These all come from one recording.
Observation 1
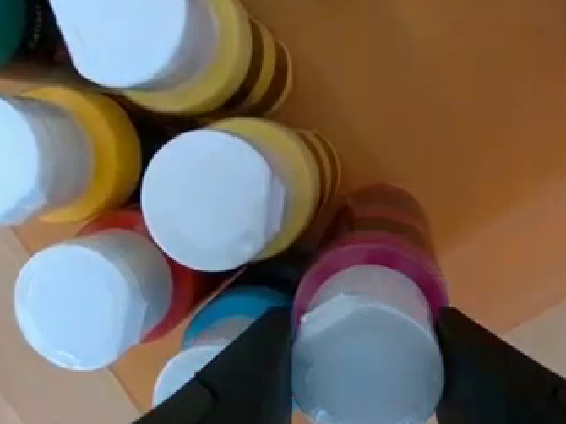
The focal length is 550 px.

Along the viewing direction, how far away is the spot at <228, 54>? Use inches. 4.8 inches.
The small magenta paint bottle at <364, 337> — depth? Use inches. 3.5 inches.
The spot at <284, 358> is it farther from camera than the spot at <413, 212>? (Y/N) N.
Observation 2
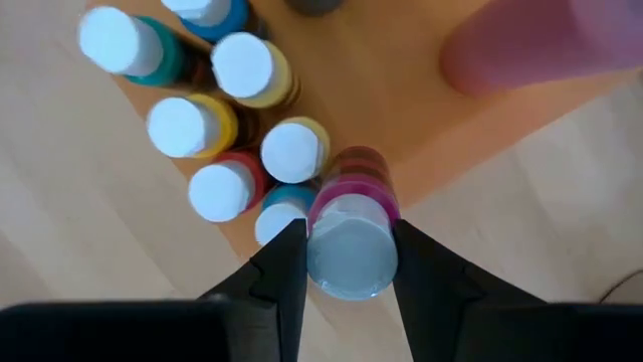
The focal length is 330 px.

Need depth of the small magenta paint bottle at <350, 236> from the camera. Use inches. 3.6 inches.
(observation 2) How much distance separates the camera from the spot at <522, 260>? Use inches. 9.9 inches.
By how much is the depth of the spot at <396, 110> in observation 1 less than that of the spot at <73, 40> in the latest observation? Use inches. 1.9 inches.
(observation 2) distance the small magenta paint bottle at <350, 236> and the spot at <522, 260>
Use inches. 8.8 inches.
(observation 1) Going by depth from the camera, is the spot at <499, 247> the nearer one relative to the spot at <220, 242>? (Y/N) N.
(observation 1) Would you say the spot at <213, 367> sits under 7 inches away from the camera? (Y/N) Y.
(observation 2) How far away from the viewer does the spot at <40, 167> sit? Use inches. 10.3 inches.
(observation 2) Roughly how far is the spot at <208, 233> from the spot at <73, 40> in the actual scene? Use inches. 6.9 inches.
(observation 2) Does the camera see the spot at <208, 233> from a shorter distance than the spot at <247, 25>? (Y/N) N.
